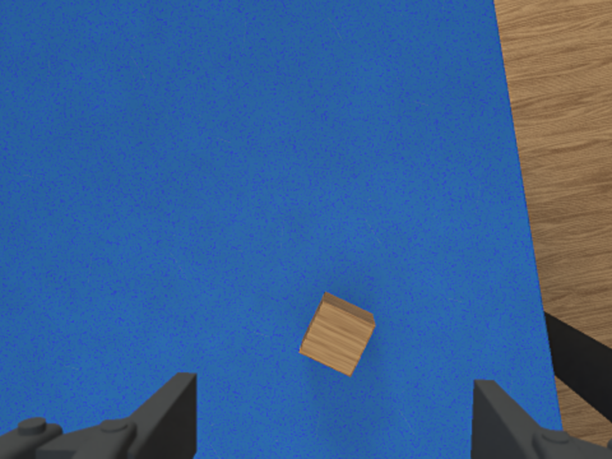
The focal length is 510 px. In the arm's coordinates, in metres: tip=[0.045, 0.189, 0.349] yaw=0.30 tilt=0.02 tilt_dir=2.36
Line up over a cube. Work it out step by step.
Cube: at (338, 334)
Spot straight below the gripper: (340, 263)
Gap right in the picture ≈ 0.000 m
Gap up in the picture ≈ -0.050 m
Picture right, in the arm's axes = (cos(yaw), sin(yaw)) = (cos(0.30), sin(0.30)) = (0.955, 0.296)
Picture up, in the arm's axes = (-sin(yaw), cos(yaw)) = (-0.296, 0.955)
Move = gap right * picture right + gap up * picture up = 0.000 * (0.955, 0.296) + (-0.050) * (-0.296, 0.955) = (0.015, -0.048) m
Goal = tip + move = (0.045, 0.189) + (0.015, -0.048) = (0.060, 0.141) m
Distance to move = sqrt(0.015^2 + (-0.048)^2) = 0.050 m
Lined up before moving (within 0.02 m)? 0.050 >= 0.02, so no
